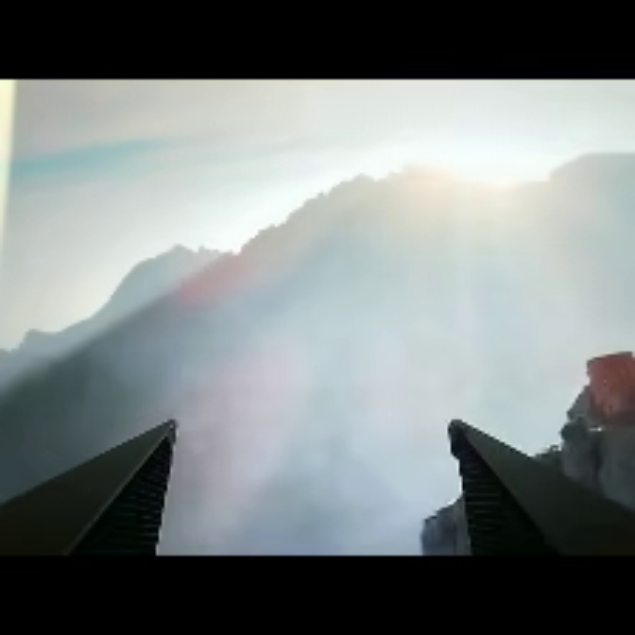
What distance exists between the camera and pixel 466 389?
483 mm

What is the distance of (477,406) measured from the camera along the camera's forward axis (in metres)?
0.48

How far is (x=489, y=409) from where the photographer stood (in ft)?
1.55

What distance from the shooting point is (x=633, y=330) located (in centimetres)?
45.2

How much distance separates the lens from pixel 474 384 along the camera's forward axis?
0.48 m

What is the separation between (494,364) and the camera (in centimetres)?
48.4
